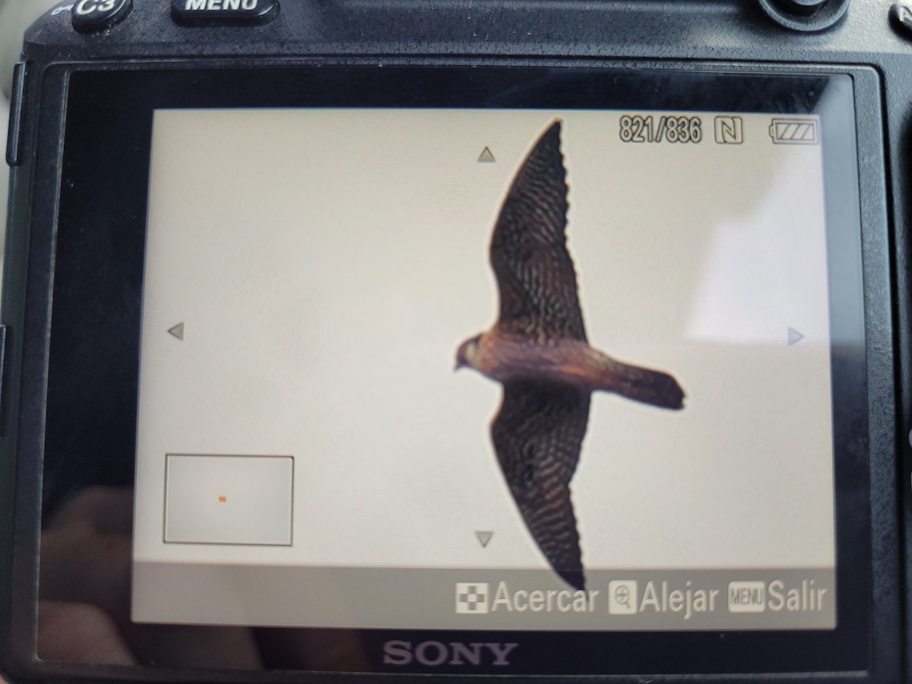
**Find the true width of the camera lcd screen at 483,362.
Options: 7 cm | 4 cm | 1 cm | 2 cm**
7 cm

**Tell me how long the sony logo text is, end to end.**
1 cm

**Tell me the distance from the viewpoint to the sony logo text.
Options: 8 cm | 14 cm | 25 cm**
8 cm

**Length of the straight line joining the sony logo text at 446,653 and the screen bezel at 115,309?
Options: 4 cm | 8 cm**
4 cm

**Along whichever side is longest, how long is the screen bezel?
Options: 4 cm | 16 cm | 2 cm | 8 cm**
8 cm

**distance camera the screen bezel
Options: 8 cm | 15 cm**
8 cm

